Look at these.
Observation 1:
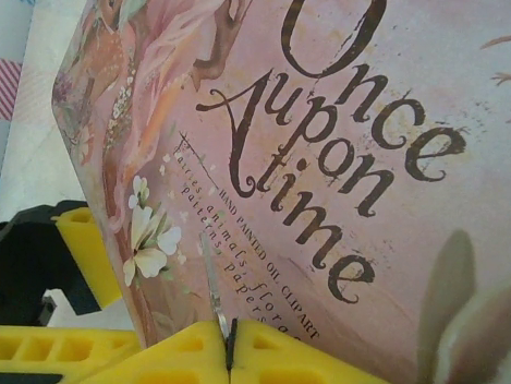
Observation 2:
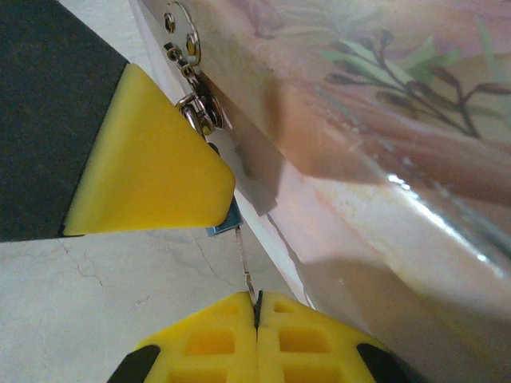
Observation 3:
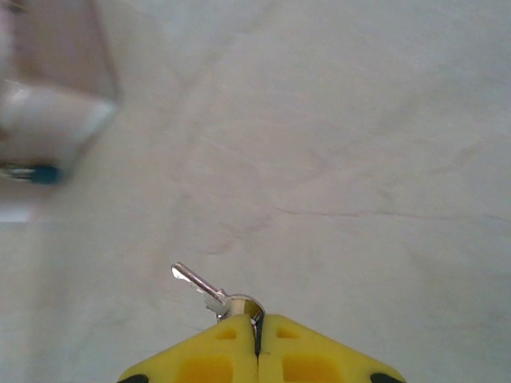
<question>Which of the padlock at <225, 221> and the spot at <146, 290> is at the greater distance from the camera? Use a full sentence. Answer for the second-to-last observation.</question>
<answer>For the padlock at <225, 221> versus the spot at <146, 290>, the deeper object is the spot at <146, 290>.</answer>
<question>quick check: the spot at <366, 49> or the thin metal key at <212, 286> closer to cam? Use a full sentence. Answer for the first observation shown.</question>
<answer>Looking at the spot at <366, 49> and the thin metal key at <212, 286>, what sits nearer the lens is the spot at <366, 49>.</answer>
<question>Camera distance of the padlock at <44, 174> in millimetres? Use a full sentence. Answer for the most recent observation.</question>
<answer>The depth of the padlock at <44, 174> is 347 millimeters.</answer>
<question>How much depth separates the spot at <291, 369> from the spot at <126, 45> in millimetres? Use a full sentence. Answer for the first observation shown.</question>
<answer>The camera's distance to the spot at <126, 45> is greater than its distance to the spot at <291, 369> by 89 millimeters.</answer>
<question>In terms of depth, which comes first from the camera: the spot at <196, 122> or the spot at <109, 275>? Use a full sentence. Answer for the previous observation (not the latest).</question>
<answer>Looking at the spot at <196, 122> and the spot at <109, 275>, the camera sits closer to the spot at <196, 122>.</answer>
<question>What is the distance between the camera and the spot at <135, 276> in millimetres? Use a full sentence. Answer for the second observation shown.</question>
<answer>The camera sees the spot at <135, 276> at a depth of 210 millimeters.</answer>
